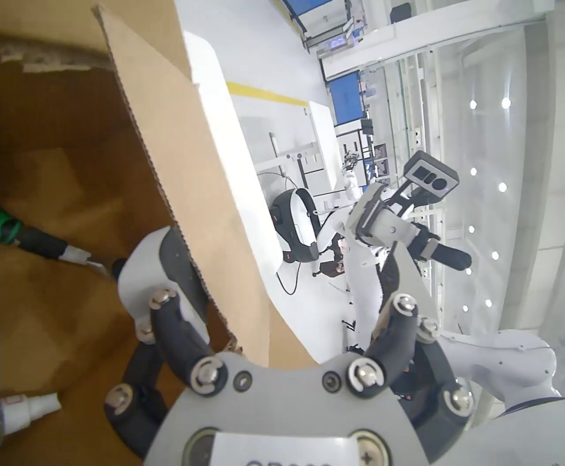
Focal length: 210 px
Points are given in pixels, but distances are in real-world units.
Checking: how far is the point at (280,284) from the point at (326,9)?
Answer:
~4.9 meters
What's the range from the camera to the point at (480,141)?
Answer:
~4.8 meters
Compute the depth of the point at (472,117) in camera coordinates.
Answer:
~4.8 meters
